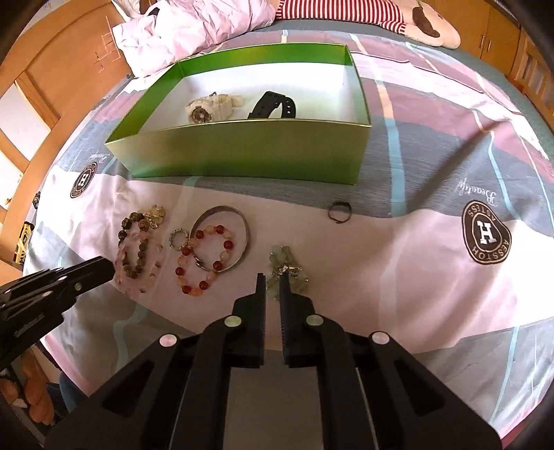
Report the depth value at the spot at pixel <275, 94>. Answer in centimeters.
17

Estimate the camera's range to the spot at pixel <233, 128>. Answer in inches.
6

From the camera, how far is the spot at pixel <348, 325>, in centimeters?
14

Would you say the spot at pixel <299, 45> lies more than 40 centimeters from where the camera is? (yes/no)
no

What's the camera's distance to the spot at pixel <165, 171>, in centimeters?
22

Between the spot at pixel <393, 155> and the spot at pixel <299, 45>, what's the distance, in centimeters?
20

